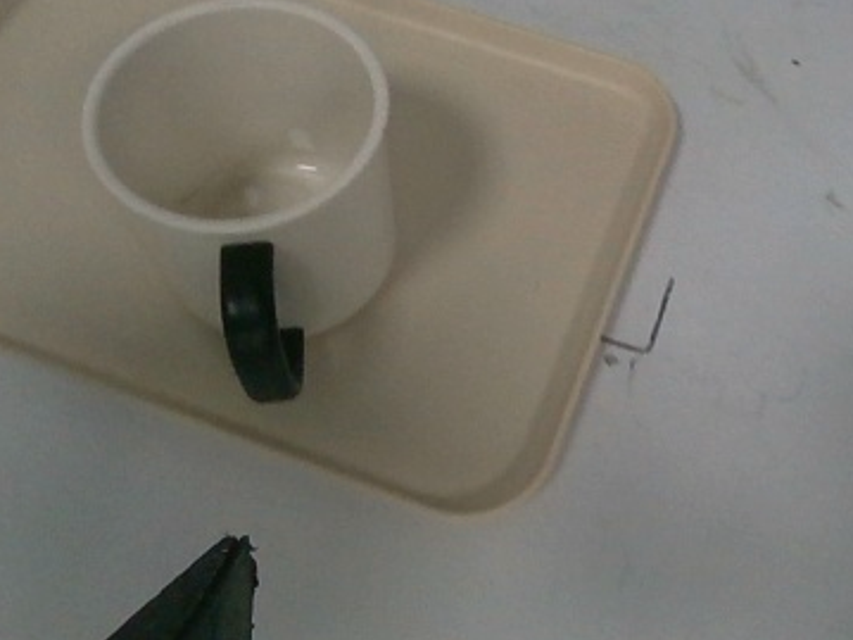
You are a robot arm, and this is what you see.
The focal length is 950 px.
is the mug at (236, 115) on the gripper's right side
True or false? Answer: false
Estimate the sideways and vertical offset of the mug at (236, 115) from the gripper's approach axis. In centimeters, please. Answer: left by 12.0 centimeters and down by 4.0 centimeters
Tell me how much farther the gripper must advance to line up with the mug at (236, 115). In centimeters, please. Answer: 27.8 centimeters
